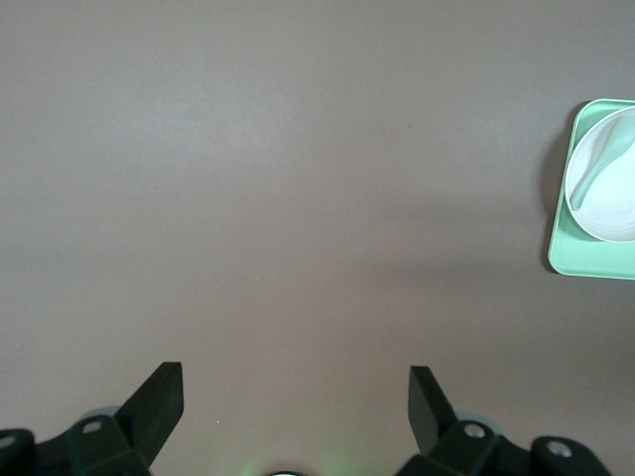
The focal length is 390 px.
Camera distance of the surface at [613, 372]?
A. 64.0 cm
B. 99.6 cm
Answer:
A.
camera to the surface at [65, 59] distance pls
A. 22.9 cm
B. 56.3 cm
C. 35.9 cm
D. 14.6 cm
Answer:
B.
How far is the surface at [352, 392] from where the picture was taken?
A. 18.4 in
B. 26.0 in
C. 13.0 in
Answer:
B.
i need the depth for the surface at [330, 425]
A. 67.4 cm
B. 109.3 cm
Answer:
A.
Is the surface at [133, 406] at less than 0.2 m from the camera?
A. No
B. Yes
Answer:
B.
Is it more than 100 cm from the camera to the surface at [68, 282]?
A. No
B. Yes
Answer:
A.
